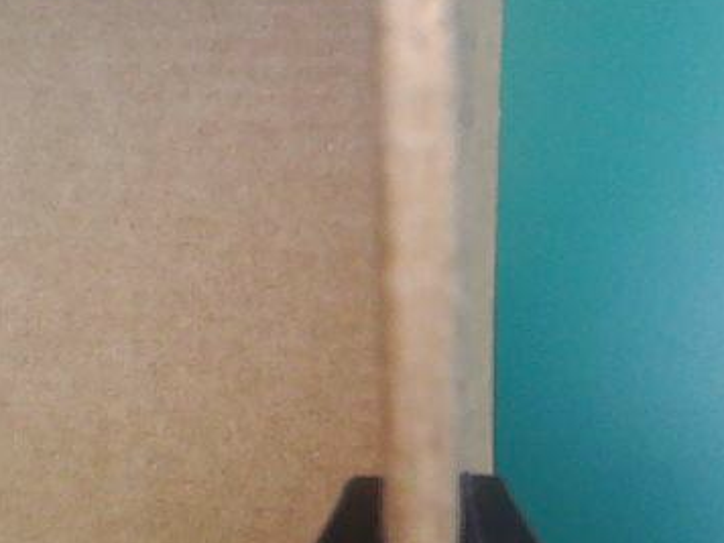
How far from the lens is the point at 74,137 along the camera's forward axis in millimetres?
163

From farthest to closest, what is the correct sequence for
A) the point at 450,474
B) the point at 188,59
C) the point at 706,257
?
the point at 706,257
the point at 188,59
the point at 450,474

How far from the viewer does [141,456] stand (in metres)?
0.169

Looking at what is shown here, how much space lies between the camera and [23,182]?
0.546 feet

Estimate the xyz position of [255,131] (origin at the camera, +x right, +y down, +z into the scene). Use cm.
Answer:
(-1.6, -2.2, 15.7)

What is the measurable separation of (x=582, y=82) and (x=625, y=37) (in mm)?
27

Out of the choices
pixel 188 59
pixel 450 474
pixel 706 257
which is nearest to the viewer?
pixel 450 474

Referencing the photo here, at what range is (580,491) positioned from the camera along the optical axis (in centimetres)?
39.0

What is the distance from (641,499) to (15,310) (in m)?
0.278

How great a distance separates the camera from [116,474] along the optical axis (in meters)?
0.170

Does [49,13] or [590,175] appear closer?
[49,13]

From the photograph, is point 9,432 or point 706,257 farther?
point 706,257

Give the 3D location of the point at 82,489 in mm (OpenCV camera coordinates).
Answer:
(-47, 37, 172)

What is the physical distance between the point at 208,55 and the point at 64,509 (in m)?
0.080

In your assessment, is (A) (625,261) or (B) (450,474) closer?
(B) (450,474)

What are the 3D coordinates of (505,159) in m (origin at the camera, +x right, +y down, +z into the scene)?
(0.065, -0.051, 0.452)

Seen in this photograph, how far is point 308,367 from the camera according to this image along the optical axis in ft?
0.525

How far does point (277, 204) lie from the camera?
15.7 centimetres

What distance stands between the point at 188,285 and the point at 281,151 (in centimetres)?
2.7

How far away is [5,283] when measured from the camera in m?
0.170

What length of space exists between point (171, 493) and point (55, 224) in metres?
0.048

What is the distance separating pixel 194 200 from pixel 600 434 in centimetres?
27.5

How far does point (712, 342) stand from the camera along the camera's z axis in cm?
38.9
